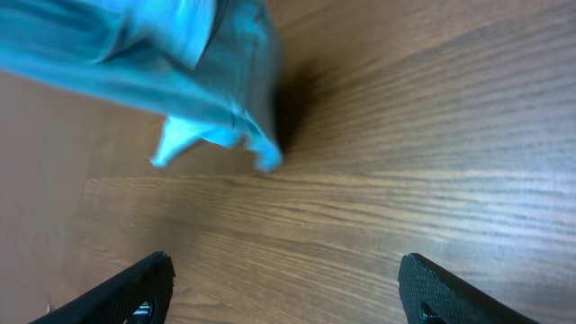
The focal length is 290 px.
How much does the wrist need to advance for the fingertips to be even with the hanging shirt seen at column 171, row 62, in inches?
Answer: 6.1 inches
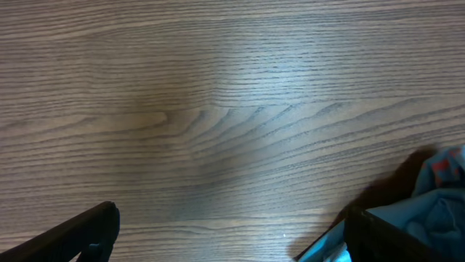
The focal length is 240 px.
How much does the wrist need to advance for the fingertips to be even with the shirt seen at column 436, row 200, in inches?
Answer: 4.4 inches
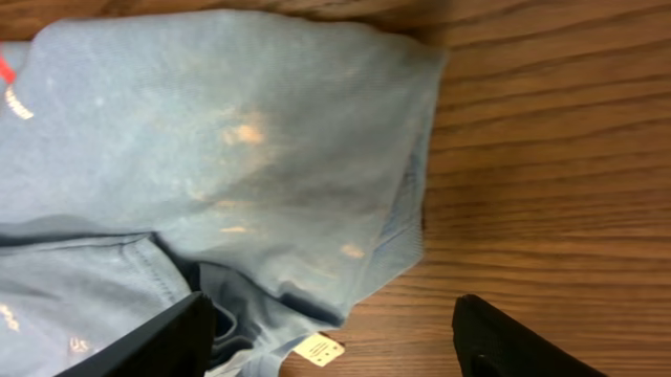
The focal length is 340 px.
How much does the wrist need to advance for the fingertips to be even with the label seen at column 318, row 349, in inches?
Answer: 3.0 inches
